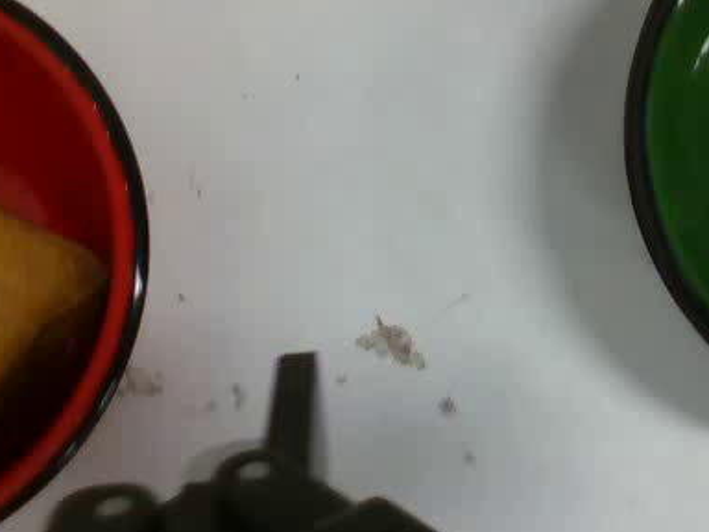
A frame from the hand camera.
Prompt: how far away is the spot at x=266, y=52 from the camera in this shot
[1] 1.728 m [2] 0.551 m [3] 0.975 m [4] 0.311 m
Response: [4]

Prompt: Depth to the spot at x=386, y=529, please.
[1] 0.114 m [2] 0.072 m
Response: [1]

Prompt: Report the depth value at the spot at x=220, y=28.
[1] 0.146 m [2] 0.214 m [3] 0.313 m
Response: [3]

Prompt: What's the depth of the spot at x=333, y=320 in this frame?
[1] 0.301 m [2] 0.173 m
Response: [1]

